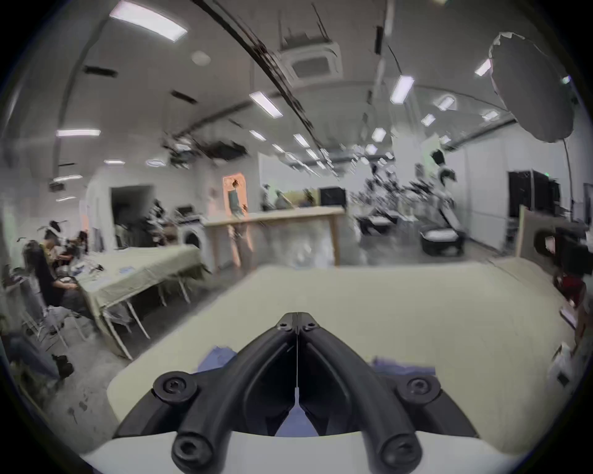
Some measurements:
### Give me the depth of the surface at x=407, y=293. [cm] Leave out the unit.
65

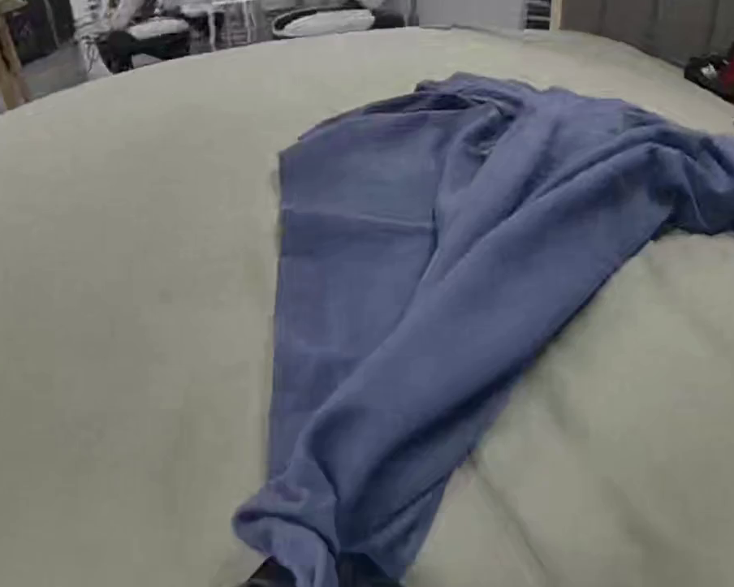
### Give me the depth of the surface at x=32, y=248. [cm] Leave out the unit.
25

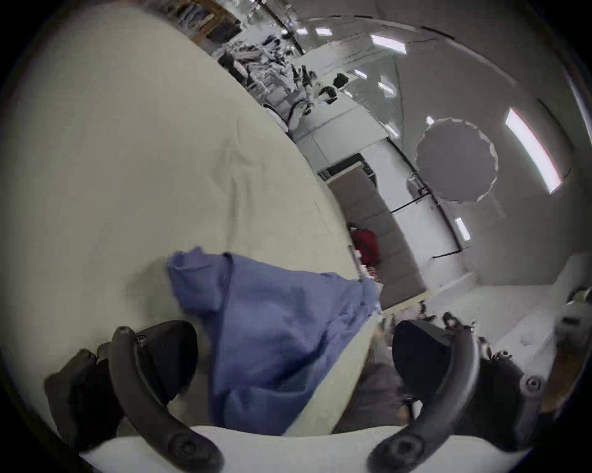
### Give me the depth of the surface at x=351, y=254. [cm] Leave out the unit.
88

